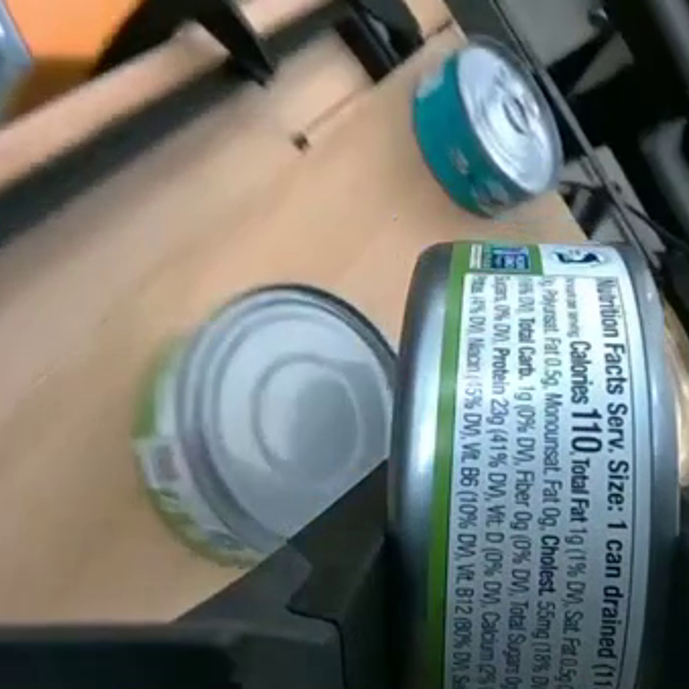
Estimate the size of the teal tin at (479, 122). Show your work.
Physical size ≈ 7.8 cm
Opposite edges: (445, 60), (523, 202)
Size in the image = √((523 − 445)² + (202 − 60)²) = 162 px
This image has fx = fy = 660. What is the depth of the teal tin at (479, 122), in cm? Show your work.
Depth = focal length × physical size / size in the image = 660 × 7.8 / 162 = 31.8 cm
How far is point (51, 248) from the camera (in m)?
0.325
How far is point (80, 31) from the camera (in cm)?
95.1
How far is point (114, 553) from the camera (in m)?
0.179
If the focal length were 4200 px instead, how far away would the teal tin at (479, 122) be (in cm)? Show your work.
Depth = focal length × physical size / size in the image = 4200 × 7.8 / 162 = 202.2 cm
